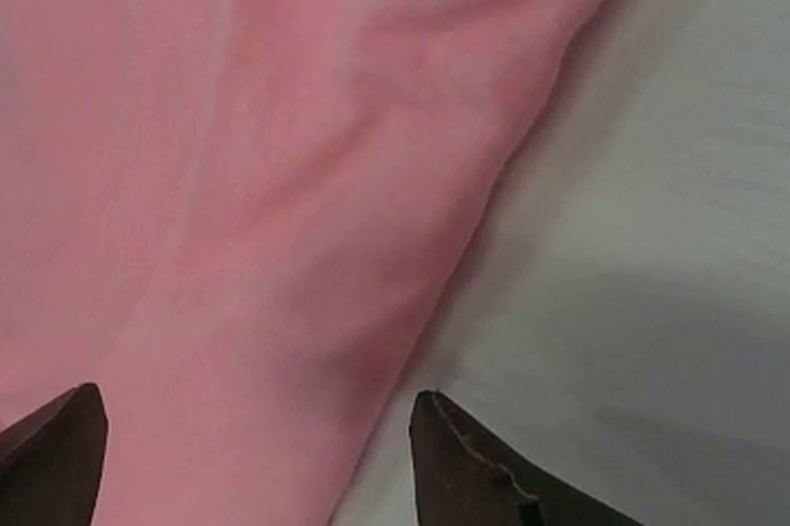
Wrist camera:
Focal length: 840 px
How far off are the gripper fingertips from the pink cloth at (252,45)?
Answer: 0.088 m from the fingertips.
